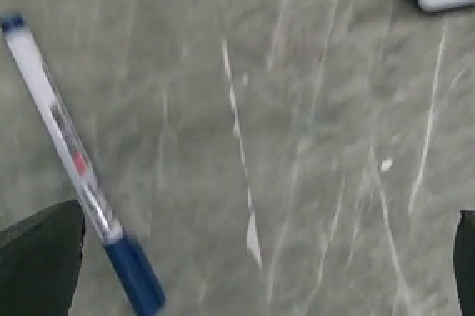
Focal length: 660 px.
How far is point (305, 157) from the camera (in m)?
0.33
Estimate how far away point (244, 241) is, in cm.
31.7
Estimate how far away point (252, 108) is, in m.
0.32
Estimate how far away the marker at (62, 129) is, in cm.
27.4
